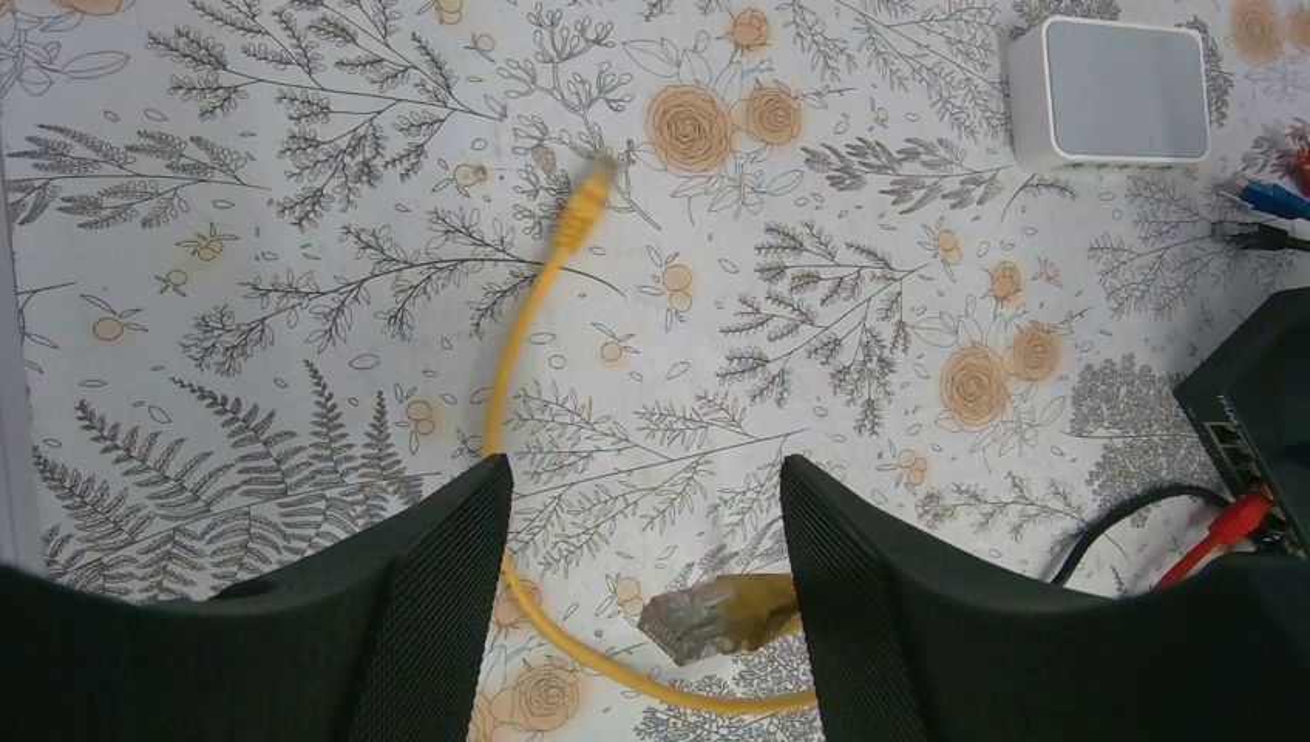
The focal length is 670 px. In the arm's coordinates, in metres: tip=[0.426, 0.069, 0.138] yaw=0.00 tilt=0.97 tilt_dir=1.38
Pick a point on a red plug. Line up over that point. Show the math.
Red plug: pixel (1244, 513)
Going straight down, the gripper lands at: (571, 447)
Gap right in the image ~ 0.350 m
Gap up in the image ~ -0.037 m
Image right, in the arm's axes = (cos(yaw), sin(yaw)) = (cos(0.00), sin(0.00)) = (1.000, 0.000)
Image up, in the arm's axes = (-sin(yaw), cos(yaw)) = (0.000, 1.000)
Move = gap right * image right + gap up * image up = 0.350 * (1.000, 0.000) + (-0.037) * (0.000, 1.000) = (0.350, -0.037) m
Goal = tip + move = (0.426, 0.069) + (0.350, -0.037) = (0.776, 0.032) m
Distance to move = sqrt(0.350**2 + (-0.037)**2) = 0.352 m
Lined up to begin with (within 0.02 m)? 0.352 >= 0.02, so no
